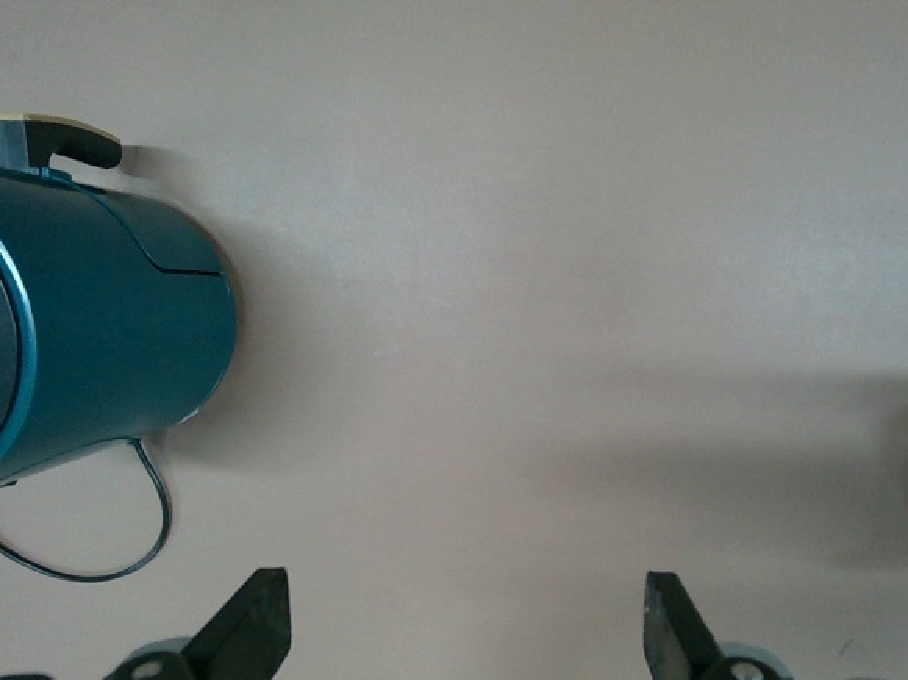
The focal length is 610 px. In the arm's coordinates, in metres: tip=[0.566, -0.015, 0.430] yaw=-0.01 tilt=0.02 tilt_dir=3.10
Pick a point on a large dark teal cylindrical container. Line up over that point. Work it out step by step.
Large dark teal cylindrical container: pixel (116, 296)
Going straight down, the gripper lands at: (502, 406)
Error right in the image: about -0.260 m
Error up in the image: about 0.104 m
Image right, in the arm's axes = (cos(yaw), sin(yaw)) = (cos(-0.01), sin(-0.01)) = (1.000, -0.010)
Image up, in the arm's axes = (-sin(yaw), cos(yaw)) = (0.010, 1.000)
Move = error right * image right + error up * image up = -0.260 * (1.000, -0.010) + 0.104 * (0.010, 1.000) = (-0.259, 0.107) m
Goal = tip + move = (0.566, -0.015) + (-0.259, 0.107) = (0.307, 0.092) m
Distance to move = sqrt((-0.259)^2 + 0.107^2) = 0.280 m
Already lined up (within 0.02 m)? 0.280 >= 0.02, so no
